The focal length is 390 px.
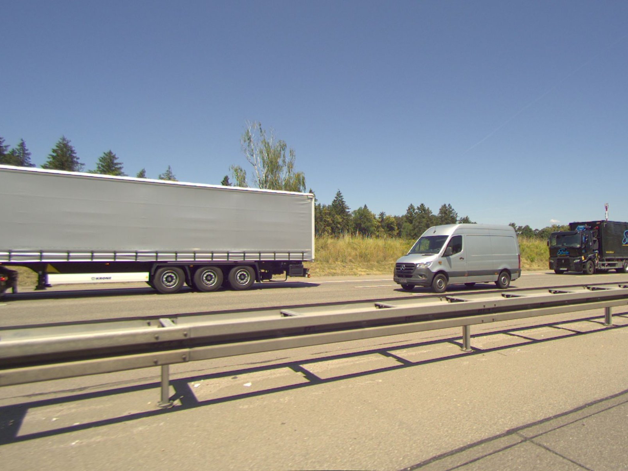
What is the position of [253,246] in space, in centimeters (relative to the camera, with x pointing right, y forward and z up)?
(-243, 1579, -44)

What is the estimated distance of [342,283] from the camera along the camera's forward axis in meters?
17.1

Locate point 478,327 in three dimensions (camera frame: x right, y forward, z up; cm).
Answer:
(287, 660, -155)

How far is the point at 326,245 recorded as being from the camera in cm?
1745

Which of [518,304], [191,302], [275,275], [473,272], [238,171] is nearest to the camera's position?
[518,304]

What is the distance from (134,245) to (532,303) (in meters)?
12.6

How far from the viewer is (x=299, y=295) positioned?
12365 millimetres

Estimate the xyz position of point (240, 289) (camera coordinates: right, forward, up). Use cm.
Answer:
(-287, 1518, -200)

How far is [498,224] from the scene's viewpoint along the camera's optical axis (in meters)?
16.0

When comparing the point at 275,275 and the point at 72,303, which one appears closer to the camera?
the point at 72,303

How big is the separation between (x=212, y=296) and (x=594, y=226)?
30.8 meters

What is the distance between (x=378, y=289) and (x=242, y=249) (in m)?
5.63

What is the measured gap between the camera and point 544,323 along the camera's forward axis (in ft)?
23.0

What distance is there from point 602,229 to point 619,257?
2.96 meters

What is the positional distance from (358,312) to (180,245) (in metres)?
11.7

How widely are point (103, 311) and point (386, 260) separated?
76.8ft

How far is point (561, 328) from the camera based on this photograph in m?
6.59

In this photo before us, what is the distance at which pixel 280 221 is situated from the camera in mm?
16484

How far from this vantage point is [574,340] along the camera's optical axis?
226 inches

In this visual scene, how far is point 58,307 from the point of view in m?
10.1

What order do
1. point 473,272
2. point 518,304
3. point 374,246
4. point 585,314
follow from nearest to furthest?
1. point 518,304
2. point 585,314
3. point 473,272
4. point 374,246

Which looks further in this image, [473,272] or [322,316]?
[473,272]

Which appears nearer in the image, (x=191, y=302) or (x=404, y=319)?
(x=404, y=319)
